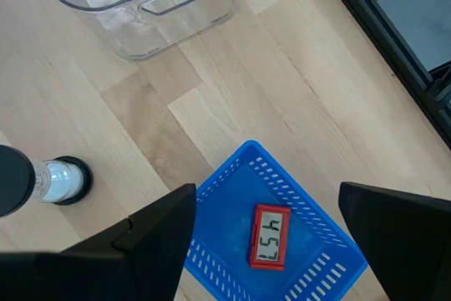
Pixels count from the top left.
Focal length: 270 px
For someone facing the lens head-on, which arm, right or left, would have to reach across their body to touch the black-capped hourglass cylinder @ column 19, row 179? Left.
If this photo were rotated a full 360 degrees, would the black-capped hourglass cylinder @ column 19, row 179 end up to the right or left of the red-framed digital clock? Left.
